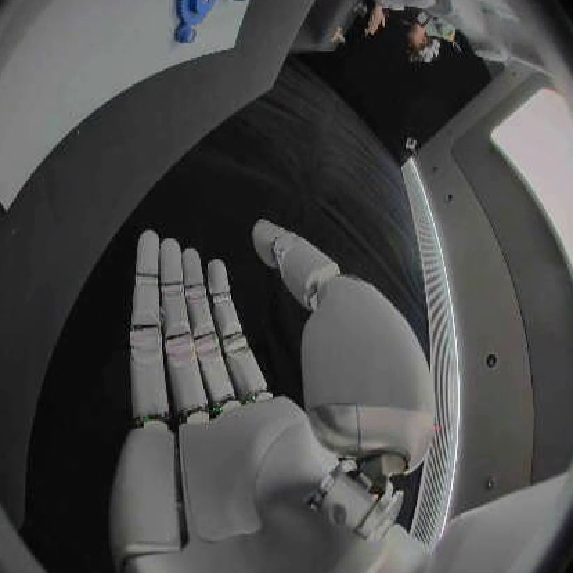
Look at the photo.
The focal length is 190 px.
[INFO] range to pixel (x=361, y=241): 1092 millimeters
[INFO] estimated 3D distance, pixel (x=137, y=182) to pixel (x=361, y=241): 1123 millimeters
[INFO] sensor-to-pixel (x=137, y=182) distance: 219 millimeters
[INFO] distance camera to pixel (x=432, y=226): 1630 millimeters
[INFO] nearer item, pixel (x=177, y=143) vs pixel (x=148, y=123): pixel (x=148, y=123)
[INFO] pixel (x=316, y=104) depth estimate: 1421 millimeters
